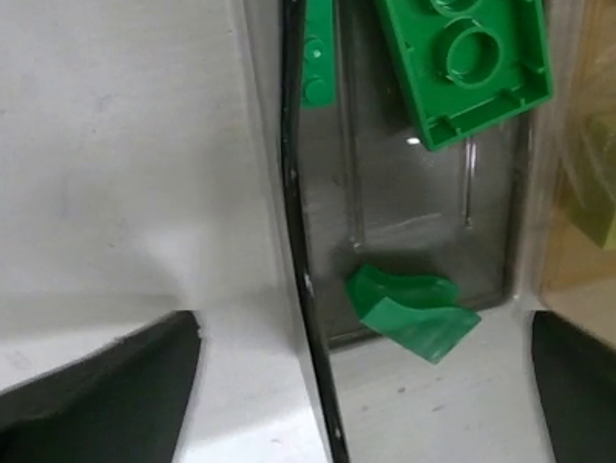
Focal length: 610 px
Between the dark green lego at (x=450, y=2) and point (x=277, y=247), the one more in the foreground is the dark green lego at (x=450, y=2).
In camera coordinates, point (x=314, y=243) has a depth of sixteen centimetres.
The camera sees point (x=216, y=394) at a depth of eighteen centimetres.
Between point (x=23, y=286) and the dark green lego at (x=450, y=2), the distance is eleven centimetres.
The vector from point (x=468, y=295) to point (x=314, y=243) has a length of five centimetres.
